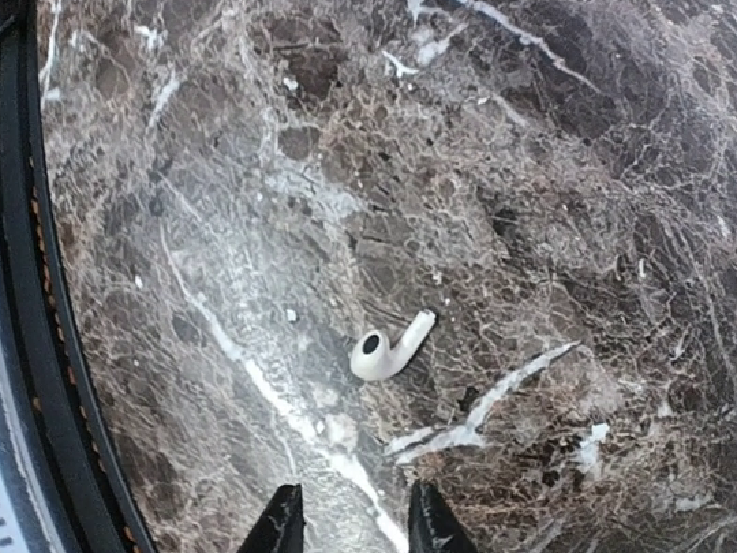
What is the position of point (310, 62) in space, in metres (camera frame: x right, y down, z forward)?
(-0.024, -0.091, 0.183)

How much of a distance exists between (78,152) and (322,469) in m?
0.193

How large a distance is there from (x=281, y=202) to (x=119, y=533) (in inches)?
6.29

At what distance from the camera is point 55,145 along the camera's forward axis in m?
0.208

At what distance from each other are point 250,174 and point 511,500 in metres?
0.154

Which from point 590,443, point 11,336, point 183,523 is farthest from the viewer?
point 11,336

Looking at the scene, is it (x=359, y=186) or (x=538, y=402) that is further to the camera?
(x=359, y=186)

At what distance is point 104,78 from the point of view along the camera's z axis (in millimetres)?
209

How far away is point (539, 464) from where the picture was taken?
0.140 meters

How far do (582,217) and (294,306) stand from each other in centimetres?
10.7

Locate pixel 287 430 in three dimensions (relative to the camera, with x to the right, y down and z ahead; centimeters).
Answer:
(-2.8, 5.5, 15.8)

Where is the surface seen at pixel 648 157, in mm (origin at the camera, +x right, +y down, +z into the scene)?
(105, -44, 149)

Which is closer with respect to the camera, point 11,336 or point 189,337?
point 189,337

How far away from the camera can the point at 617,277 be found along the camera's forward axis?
145mm

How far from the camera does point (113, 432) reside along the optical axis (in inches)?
6.73

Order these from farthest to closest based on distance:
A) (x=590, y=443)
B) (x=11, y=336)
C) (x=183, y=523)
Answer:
(x=11, y=336), (x=183, y=523), (x=590, y=443)

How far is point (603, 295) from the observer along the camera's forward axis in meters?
0.145

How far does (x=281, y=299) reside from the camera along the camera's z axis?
167 millimetres

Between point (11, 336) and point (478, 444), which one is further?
point (11, 336)

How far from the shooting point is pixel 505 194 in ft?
0.517

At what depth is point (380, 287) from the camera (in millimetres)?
161

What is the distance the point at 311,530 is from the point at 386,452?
0.041 metres

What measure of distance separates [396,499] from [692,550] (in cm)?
11.3
